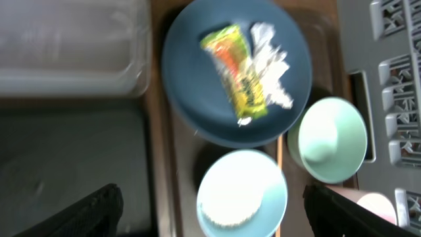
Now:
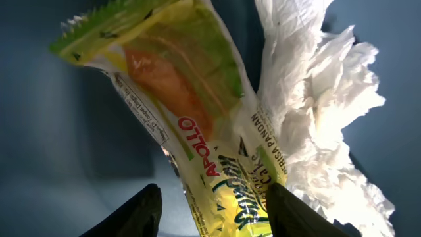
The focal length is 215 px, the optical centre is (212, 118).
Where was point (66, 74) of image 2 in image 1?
[195, 47]
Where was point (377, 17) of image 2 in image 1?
[283, 43]
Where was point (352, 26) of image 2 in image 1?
[277, 45]
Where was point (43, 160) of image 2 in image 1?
[181, 72]
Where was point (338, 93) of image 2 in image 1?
[273, 62]
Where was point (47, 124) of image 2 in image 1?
[187, 60]
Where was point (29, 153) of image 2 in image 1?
[179, 68]
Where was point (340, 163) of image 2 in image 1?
[274, 84]
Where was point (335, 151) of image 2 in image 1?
[272, 79]
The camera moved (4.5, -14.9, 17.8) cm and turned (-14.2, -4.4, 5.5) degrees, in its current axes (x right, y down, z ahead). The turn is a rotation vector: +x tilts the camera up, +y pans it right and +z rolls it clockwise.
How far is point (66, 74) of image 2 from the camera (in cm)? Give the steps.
Same point in image 1: (195, 47)
Lens distortion: small
Corrected for the turn = (195, 47) rotated by (14.2, 4.4, -5.5) degrees = (200, -17)
Shift in x = 200 - 66 = 134 px
Pixels from centre = 200 - 212 = -12 px
Depth = (focal length * move right - pixels from centre * move ahead) / shift = (215 * 4.5 - (-12) * 17.8) / 134 = (967.5 - (-213.6)) / 134 = 1181.1 / 134 = 8.8 cm
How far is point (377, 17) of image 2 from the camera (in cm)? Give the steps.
Same point in image 1: (283, 43)
Lens distortion: small
Corrected for the turn = (283, 43) rotated by (14.2, 4.4, -5.5) degrees = (302, -36)
Shift in x = 302 - 377 = -75 px
Pixels from centre = 302 - 212 = 90 px
Depth = (focal length * move right - pixels from centre * move ahead) / shift = (215 * 4.5 - 90 * 17.8) / (-75) = (967.5 - 1602) / (-75) = -634.5 / (-75) = 8.5 cm
